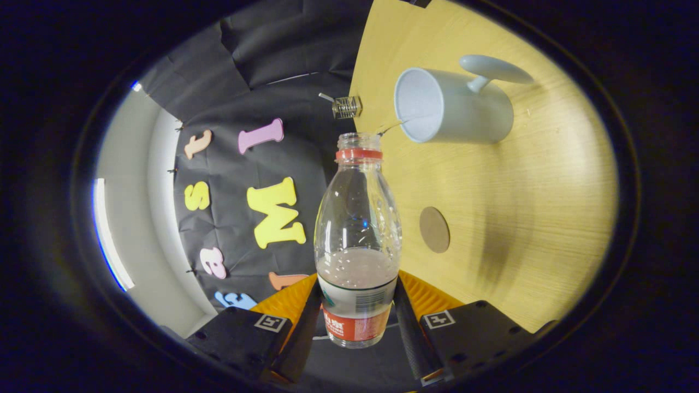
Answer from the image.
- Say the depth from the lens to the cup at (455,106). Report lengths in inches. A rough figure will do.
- about 4 in
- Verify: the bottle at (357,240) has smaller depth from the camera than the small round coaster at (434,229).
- yep
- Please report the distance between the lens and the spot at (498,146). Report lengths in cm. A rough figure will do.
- about 14 cm
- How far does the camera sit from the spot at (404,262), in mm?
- about 493 mm
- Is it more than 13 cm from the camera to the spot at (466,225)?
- yep
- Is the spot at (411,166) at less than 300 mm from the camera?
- nope
